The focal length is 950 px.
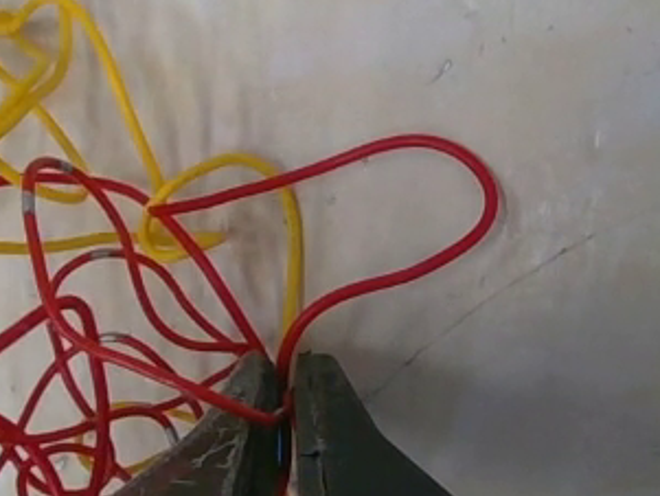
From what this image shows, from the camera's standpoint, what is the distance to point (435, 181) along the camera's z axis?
14.5 centimetres

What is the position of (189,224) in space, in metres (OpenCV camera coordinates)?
(-0.024, -0.004, 0.163)

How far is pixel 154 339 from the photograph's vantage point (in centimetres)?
16.6

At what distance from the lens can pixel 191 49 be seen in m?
0.162

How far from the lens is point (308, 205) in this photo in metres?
0.154

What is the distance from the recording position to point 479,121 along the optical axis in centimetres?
14.2

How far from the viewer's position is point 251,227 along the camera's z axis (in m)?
0.158

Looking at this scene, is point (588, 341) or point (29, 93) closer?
point (588, 341)

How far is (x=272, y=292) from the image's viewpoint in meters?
0.156

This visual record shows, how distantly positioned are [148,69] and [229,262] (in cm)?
3.7

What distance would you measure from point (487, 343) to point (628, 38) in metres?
0.048

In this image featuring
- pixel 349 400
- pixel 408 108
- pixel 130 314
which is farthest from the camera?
pixel 130 314

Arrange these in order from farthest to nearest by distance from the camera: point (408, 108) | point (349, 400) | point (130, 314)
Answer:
point (130, 314), point (408, 108), point (349, 400)

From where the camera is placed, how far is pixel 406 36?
14.7 cm

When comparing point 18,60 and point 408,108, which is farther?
point 18,60

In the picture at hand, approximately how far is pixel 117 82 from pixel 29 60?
21mm

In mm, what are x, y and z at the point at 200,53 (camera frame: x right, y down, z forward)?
(-22, -33, 162)

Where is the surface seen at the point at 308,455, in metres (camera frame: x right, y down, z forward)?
(-0.003, 0.024, 0.110)

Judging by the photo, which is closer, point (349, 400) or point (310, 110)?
point (349, 400)

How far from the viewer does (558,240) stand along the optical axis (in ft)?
0.452

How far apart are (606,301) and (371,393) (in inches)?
1.54

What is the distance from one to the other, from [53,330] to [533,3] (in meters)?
0.101
